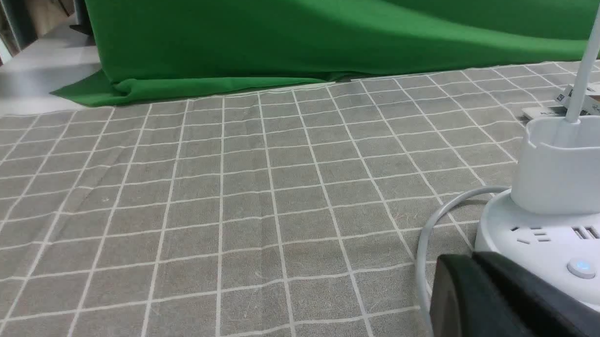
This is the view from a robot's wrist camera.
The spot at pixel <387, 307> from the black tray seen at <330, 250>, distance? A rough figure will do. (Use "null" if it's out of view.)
null
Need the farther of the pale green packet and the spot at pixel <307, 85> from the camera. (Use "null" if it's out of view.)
null
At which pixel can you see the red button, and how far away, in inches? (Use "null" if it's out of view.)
null
